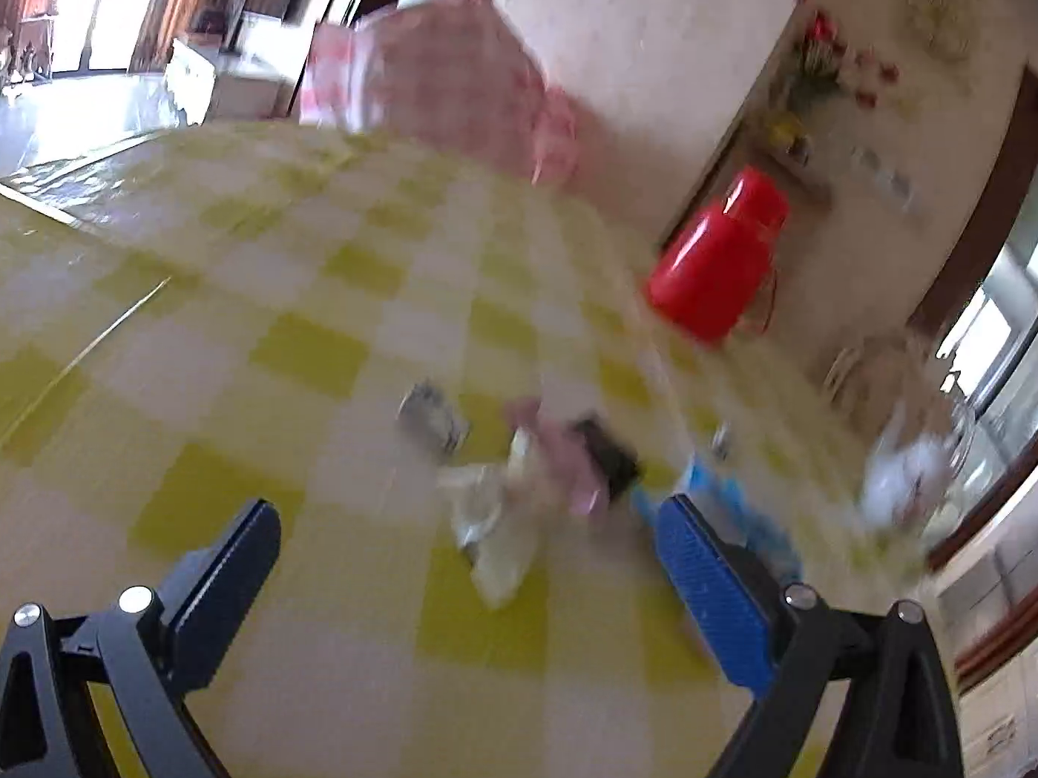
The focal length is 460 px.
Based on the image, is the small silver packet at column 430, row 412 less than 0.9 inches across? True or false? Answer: False
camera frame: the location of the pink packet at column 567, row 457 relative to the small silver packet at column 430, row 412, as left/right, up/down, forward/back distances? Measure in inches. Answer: 2.8 right; 1.0 down; 0.3 forward
